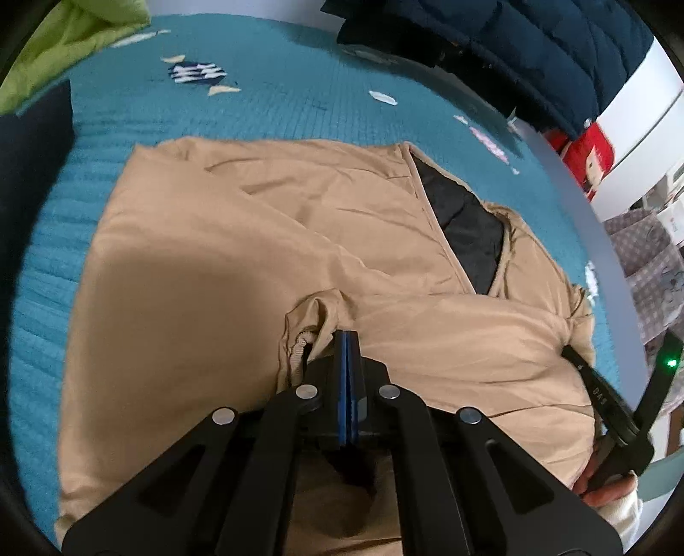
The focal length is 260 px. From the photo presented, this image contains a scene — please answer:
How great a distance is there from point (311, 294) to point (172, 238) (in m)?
0.070

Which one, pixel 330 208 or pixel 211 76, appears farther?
pixel 211 76

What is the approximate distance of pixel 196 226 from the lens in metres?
0.105

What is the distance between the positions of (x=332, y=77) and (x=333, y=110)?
11.4 cm

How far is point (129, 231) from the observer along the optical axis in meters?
0.096

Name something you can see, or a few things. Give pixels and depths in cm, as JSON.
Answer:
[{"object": "tan jacket", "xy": [240, 274], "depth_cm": 10.4}]

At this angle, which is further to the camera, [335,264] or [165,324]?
[335,264]

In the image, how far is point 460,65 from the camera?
0.369 metres

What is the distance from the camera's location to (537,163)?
1.789 feet

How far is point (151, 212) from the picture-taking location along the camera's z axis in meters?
0.102

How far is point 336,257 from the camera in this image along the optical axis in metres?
0.120

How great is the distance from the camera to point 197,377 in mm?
86

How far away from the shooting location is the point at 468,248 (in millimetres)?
182

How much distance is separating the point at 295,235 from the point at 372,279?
4.2 cm

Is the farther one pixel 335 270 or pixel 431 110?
pixel 431 110

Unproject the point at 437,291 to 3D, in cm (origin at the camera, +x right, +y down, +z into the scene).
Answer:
(5.5, 1.0, 14.7)

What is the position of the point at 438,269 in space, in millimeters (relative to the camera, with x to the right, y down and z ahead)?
(59, -4, 153)
